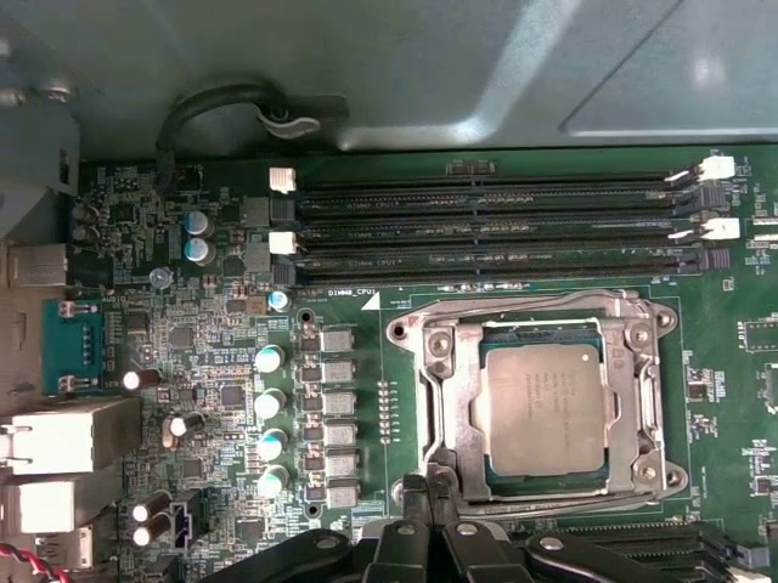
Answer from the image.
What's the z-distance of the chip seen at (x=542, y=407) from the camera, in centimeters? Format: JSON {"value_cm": 16.0}
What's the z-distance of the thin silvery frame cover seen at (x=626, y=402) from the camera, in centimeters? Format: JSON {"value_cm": 16.2}
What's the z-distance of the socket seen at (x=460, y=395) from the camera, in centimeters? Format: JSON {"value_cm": 16.0}
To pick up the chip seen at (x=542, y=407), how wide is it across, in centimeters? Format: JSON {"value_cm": 4.4}
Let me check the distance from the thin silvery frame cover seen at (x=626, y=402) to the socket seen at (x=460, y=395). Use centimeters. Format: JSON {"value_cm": 5.7}
